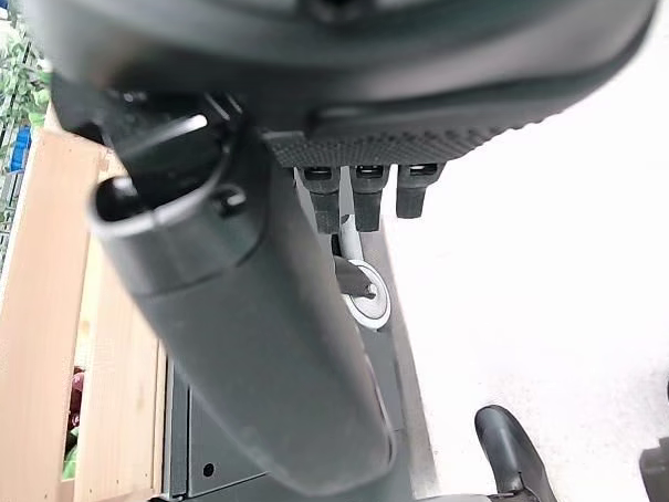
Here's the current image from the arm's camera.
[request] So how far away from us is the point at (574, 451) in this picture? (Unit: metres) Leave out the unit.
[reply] 0.440
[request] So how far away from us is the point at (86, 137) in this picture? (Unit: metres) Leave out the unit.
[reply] 0.055
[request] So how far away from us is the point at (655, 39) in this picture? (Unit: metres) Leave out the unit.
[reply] 0.424
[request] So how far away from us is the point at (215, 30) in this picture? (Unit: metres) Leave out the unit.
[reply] 0.044
